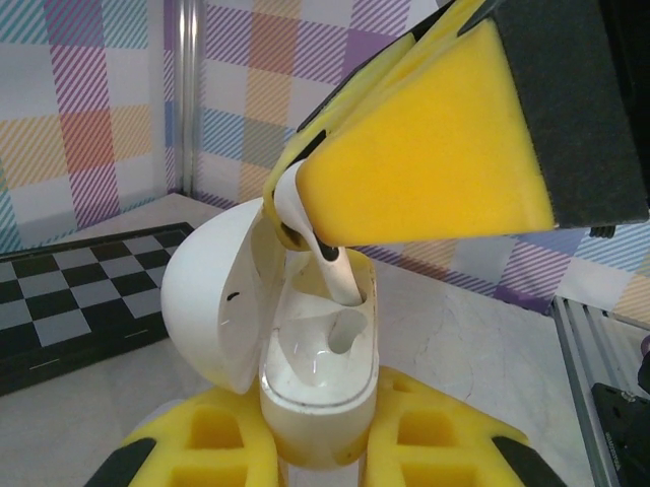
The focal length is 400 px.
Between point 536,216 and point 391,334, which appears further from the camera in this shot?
point 391,334

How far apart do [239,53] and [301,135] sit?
0.709 meters

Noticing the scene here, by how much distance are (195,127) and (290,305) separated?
79.5 cm

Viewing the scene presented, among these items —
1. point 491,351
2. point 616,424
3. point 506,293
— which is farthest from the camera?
point 506,293

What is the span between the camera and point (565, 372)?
0.496 metres

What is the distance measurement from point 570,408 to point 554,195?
0.493m

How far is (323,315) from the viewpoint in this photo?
74 millimetres

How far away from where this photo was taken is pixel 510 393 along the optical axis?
0.449 metres

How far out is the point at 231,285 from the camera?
6.1 centimetres

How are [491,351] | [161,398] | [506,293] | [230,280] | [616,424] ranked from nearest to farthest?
[230,280] < [161,398] < [616,424] < [491,351] < [506,293]

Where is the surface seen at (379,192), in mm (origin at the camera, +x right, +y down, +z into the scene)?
(10, -8, 64)

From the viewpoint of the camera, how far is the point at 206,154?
0.821m

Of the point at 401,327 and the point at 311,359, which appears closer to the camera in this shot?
the point at 311,359

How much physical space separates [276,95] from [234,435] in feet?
2.371

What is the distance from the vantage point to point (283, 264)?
89 mm

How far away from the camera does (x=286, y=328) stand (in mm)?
71

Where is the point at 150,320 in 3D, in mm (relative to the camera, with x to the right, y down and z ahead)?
(-173, 77, 407)

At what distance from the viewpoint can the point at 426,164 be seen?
61 mm

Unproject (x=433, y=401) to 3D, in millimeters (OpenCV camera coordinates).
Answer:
(20, 28, 70)

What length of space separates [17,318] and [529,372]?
1.838 feet

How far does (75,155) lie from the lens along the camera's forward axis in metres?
0.598

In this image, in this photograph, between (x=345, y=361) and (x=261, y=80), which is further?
(x=261, y=80)

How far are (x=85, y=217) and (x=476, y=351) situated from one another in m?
0.624
